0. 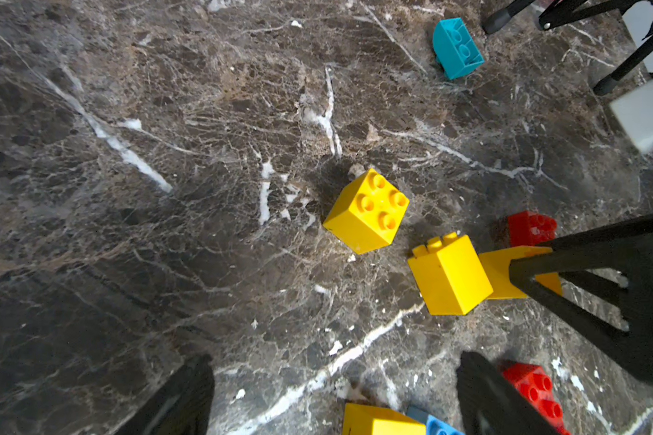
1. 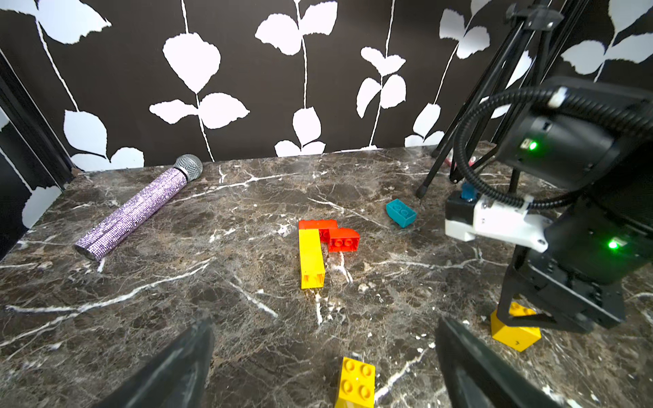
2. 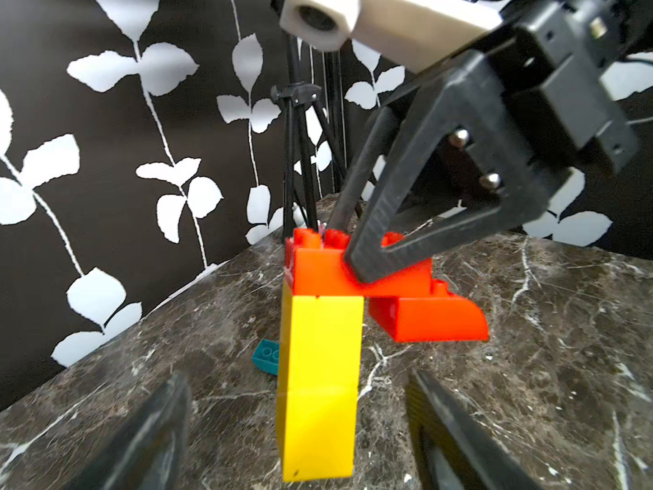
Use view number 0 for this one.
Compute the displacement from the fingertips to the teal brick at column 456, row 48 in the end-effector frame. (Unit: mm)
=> right: 119mm, up: 62mm and forward: 259mm
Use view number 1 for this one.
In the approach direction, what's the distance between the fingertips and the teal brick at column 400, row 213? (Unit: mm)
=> 307mm
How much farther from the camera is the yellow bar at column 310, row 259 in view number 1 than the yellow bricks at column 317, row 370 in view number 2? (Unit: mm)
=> 187mm
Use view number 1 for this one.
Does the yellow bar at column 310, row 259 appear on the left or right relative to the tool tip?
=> left
